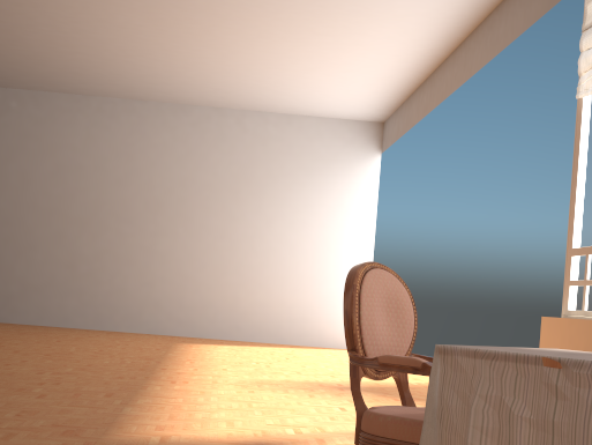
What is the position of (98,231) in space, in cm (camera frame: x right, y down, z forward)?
(-339, 16, 1755)

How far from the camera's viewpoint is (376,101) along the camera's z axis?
16246 millimetres

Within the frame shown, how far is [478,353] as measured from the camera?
9.40 ft

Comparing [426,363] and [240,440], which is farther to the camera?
[240,440]

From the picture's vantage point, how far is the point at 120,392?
24.4 ft

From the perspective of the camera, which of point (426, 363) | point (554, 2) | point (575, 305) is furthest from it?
point (554, 2)

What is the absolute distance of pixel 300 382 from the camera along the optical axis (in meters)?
9.75

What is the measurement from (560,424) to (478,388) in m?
0.26

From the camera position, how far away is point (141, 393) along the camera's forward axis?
24.5ft

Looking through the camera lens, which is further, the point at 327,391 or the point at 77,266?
the point at 77,266

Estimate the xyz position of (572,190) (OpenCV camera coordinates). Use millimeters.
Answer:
(2057, -237, 7651)

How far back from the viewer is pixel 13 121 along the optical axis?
17563 millimetres

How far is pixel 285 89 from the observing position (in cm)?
1592

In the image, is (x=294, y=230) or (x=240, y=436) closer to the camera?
(x=240, y=436)

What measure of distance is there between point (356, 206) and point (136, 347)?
590 centimetres

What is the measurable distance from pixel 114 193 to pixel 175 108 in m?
1.82

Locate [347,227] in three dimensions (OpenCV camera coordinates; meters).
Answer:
(0.90, 0.09, 17.88)

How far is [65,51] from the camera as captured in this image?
14.5 meters

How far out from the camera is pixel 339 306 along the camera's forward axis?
17.8 m

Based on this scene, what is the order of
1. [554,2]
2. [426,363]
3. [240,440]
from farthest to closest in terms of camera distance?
[554,2]
[240,440]
[426,363]

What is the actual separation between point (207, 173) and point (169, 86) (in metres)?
1.99

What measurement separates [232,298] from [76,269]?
8.90 ft

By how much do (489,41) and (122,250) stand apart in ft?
28.2
